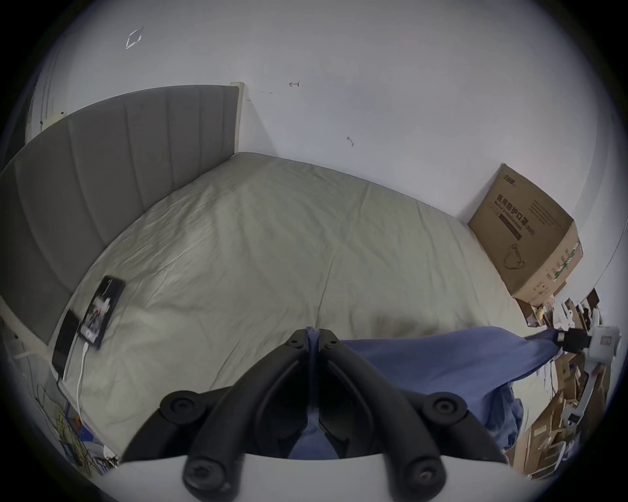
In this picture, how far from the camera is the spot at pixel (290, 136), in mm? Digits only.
828
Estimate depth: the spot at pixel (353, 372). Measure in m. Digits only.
0.065
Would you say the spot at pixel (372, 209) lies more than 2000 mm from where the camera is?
No
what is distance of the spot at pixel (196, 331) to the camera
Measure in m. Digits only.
0.237
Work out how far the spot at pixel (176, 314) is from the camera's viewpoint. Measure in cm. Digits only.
24.3
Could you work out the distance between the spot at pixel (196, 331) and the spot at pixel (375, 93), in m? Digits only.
1.051
